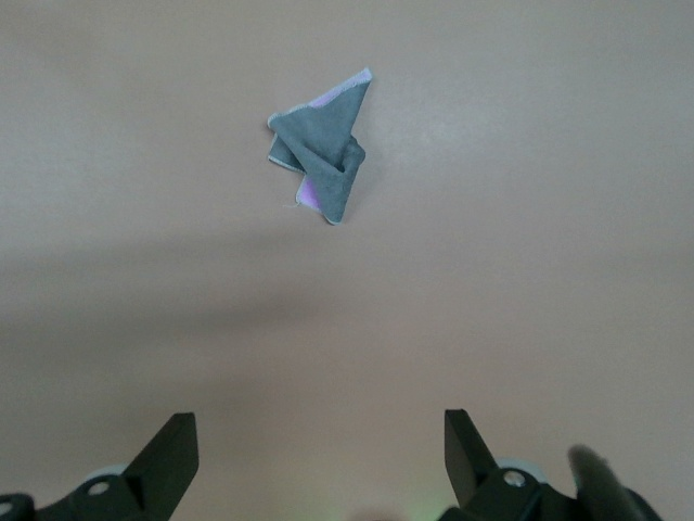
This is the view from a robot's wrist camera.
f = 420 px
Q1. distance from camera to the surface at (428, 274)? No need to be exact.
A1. 0.61m, roughly.

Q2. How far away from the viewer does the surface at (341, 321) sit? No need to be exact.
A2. It's 0.62m away.

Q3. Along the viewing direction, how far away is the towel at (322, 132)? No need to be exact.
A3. That's 0.54m.

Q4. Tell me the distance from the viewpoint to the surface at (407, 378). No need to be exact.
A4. 0.64m from the camera.

